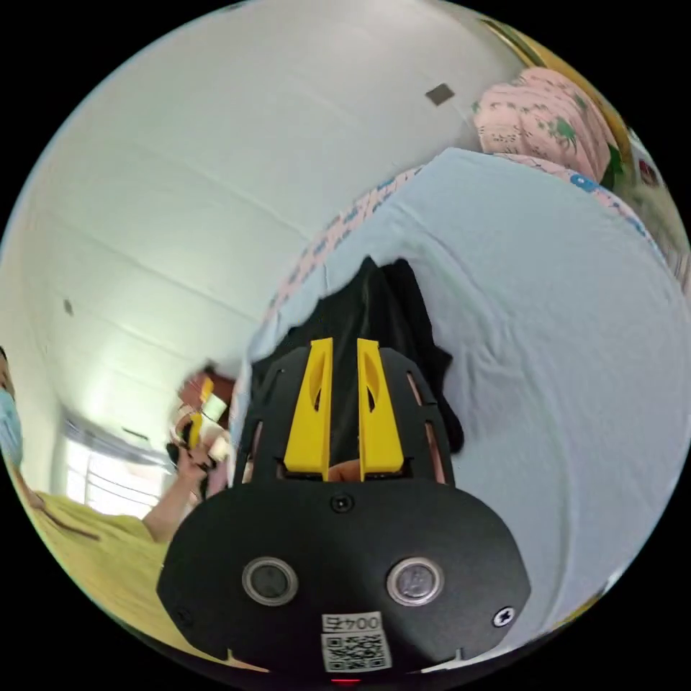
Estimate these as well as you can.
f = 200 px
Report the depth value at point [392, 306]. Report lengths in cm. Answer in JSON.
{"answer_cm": 34.8}

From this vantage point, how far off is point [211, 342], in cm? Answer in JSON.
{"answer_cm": 133.7}

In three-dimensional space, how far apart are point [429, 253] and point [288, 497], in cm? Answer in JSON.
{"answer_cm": 44.9}

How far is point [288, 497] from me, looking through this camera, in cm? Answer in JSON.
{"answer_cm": 4.5}

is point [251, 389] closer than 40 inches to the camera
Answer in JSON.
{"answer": true}

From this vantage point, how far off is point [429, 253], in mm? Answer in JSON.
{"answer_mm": 372}

